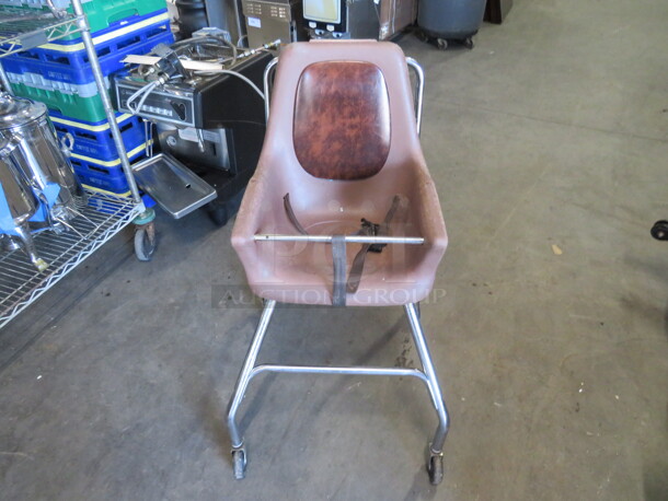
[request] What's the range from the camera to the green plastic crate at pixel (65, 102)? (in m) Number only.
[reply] 2.73
